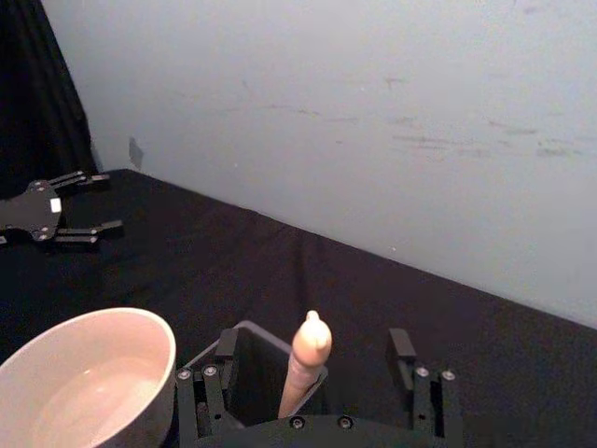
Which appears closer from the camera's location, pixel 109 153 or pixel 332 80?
pixel 332 80

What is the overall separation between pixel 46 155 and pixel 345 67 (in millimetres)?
828

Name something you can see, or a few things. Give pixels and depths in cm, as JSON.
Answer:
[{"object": "handle", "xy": [308, 358], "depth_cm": 16.1}, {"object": "cup", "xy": [85, 383], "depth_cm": 30.8}]

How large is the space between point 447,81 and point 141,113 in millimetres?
594

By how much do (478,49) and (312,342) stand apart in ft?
0.998

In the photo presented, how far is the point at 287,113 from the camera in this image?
49.1 centimetres

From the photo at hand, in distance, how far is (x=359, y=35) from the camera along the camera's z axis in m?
0.384

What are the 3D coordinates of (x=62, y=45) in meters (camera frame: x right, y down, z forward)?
(-0.520, -0.398, 0.809)

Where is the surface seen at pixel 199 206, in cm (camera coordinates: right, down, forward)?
(-17.2, -3.1, 64.8)

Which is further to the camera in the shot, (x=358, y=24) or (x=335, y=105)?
(x=335, y=105)

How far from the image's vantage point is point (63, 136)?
87.9cm

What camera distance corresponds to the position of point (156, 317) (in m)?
0.301

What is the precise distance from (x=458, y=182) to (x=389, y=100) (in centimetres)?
11.4

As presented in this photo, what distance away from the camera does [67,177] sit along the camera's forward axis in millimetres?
403

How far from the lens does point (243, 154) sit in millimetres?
583

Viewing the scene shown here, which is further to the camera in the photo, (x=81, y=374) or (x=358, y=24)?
(x=358, y=24)

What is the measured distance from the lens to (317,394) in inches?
7.19

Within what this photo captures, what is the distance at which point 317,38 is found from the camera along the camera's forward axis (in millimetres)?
416
